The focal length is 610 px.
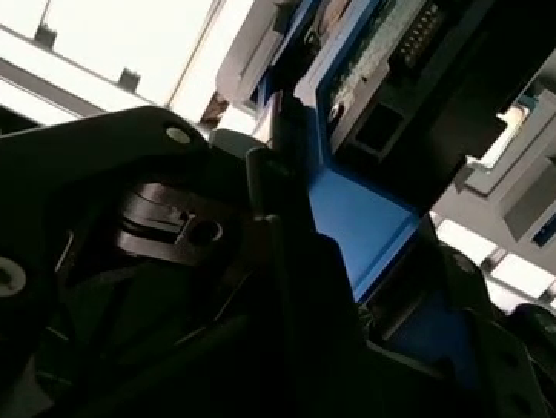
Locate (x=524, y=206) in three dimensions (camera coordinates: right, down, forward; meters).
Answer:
(0.112, -0.001, 0.275)

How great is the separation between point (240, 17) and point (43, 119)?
0.104 metres

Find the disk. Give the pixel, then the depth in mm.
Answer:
[438, 6], 111 mm

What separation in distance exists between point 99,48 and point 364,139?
18.4 centimetres

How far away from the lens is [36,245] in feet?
0.243

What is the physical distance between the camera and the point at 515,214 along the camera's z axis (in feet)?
0.915

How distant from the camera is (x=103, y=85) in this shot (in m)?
0.273

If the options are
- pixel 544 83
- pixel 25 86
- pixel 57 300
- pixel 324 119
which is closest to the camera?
pixel 57 300

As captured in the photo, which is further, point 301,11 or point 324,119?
point 301,11

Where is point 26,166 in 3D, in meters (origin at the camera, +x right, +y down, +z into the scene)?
(-0.035, -0.006, 0.086)

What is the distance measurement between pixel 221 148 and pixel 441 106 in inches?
1.71

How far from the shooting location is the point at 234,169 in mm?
118

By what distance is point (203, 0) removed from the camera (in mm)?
253

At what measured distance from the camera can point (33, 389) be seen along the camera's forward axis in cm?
6.8

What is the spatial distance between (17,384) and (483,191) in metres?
0.240

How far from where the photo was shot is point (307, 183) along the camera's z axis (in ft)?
0.397

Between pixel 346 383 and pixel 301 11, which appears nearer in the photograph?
pixel 346 383

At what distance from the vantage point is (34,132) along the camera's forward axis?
9.3cm
